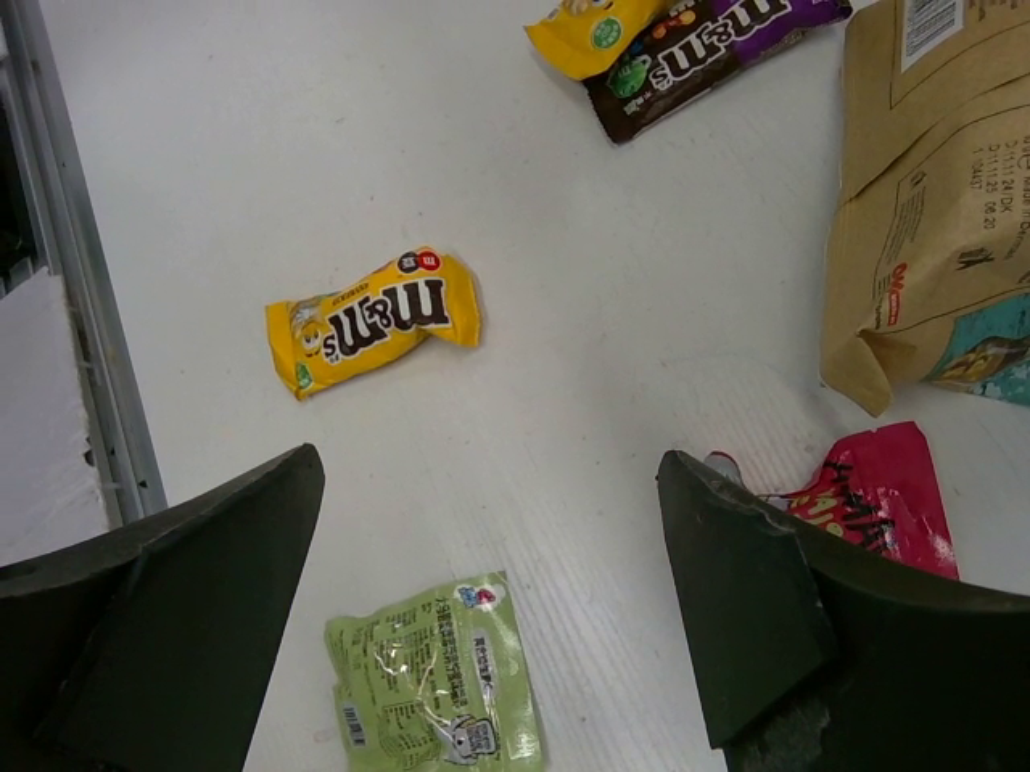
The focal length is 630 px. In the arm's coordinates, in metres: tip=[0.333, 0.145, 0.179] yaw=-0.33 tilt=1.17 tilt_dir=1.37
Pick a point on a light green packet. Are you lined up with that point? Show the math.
Light green packet: at (435, 698)
Spot straight below the gripper: (602, 516)
Error right in the picture: about -0.079 m
Error up in the picture: about -0.084 m
Picture right, in the arm's axes = (cos(yaw), sin(yaw)) = (cos(-0.33), sin(-0.33)) = (0.946, -0.324)
Picture up, in the arm's axes = (-sin(yaw), cos(yaw)) = (0.324, 0.946)
Move = error right * picture right + error up * picture up = -0.079 * (0.946, -0.324) + (-0.084) * (0.324, 0.946) = (-0.102, -0.054) m
New position = tip + move = (0.333, 0.145) + (-0.102, -0.054) = (0.231, 0.091) m
Length of the move = sqrt((-0.102)^2 + (-0.054)^2) = 0.115 m
Lined up (within 0.02 m)? 0.115 >= 0.02, so no
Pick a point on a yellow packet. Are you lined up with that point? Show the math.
Yellow packet: at (327, 338)
Spot straight below the gripper: (602, 516)
Error right in the picture: about -0.146 m
Error up in the picture: about 0.097 m
Picture right, in the arm's axes = (cos(yaw), sin(yaw)) = (cos(-0.33), sin(-0.33)) = (0.946, -0.324)
Picture up, in the arm's axes = (-sin(yaw), cos(yaw)) = (0.324, 0.946)
Move = error right * picture right + error up * picture up = -0.146 * (0.946, -0.324) + 0.097 * (0.324, 0.946) = (-0.107, 0.139) m
New position = tip + move = (0.333, 0.145) + (-0.107, 0.139) = (0.226, 0.284) m
Length of the move = sqrt((-0.107)^2 + 0.139^2) = 0.175 m
Lined up (within 0.02 m)? 0.175 >= 0.02, so no
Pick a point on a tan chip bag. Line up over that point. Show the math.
Tan chip bag: at (927, 261)
Spot straight below the gripper: (602, 516)
Error right in the picture: about 0.119 m
Error up in the picture: about 0.067 m
Picture right, in the arm's axes = (cos(yaw), sin(yaw)) = (cos(-0.33), sin(-0.33)) = (0.946, -0.324)
Picture up, in the arm's axes = (-sin(yaw), cos(yaw)) = (0.324, 0.946)
Move = error right * picture right + error up * picture up = 0.119 * (0.946, -0.324) + 0.067 * (0.324, 0.946) = (0.134, 0.025) m
New position = tip + move = (0.333, 0.145) + (0.134, 0.025) = (0.467, 0.170) m
Length of the move = sqrt(0.134^2 + 0.025^2) = 0.136 m
Lined up to begin with (within 0.02 m)? 0.136 >= 0.02, so no
